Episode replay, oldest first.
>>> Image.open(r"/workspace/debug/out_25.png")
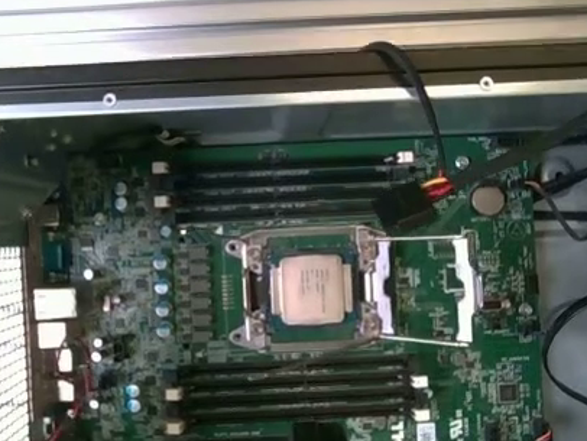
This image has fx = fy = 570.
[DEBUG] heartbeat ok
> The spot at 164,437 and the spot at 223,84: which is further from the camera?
The farther one is the spot at 164,437.
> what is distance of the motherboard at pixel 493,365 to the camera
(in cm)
I'd estimate 36.1 cm.
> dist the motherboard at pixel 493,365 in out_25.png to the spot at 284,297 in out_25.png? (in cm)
Roughly 14.0 cm.
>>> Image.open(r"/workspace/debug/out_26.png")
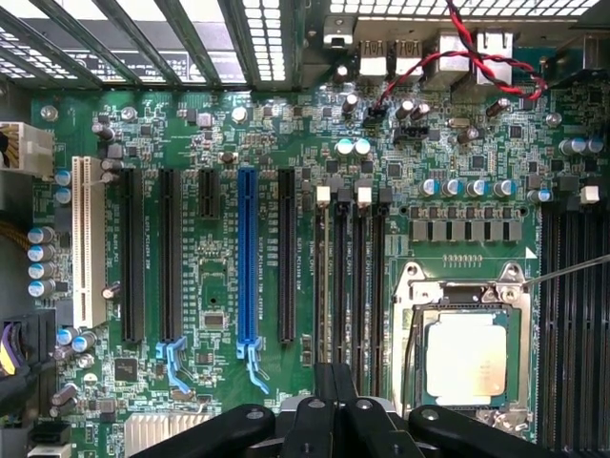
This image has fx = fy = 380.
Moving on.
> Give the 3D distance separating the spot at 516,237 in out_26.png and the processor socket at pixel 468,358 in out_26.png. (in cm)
~7.0 cm
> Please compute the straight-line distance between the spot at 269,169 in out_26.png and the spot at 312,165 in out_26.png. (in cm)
Around 2.3 cm, point to point.
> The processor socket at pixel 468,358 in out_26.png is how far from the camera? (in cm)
The camera is 19.9 cm from the processor socket at pixel 468,358 in out_26.png.
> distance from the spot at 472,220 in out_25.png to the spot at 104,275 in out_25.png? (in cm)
I'd say 23.4 cm.
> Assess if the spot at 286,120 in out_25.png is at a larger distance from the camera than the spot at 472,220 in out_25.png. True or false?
False
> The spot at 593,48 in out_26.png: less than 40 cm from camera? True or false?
True
